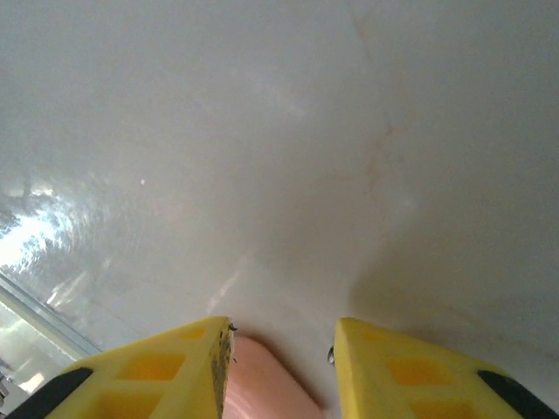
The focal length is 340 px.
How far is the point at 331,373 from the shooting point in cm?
11.7

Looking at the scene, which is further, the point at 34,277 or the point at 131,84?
the point at 34,277

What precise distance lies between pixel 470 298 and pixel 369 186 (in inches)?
1.34

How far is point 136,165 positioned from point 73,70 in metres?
0.029

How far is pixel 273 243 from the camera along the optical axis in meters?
0.092

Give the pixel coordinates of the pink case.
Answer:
(262, 384)

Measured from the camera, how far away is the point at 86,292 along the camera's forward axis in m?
0.185

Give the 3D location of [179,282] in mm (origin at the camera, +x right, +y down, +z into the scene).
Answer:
(-37, 28, 130)

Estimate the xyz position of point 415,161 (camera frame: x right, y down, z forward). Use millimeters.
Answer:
(25, -9, 62)

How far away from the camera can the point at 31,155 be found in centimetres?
12.6

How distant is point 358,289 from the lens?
0.088 meters

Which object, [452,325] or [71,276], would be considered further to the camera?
[71,276]

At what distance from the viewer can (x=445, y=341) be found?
85mm

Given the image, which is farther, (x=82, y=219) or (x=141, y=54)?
(x=82, y=219)

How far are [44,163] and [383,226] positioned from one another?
0.121 meters

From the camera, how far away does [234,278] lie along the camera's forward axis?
111 mm

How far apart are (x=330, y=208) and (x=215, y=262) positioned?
4.9 centimetres

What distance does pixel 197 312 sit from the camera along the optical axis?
137mm
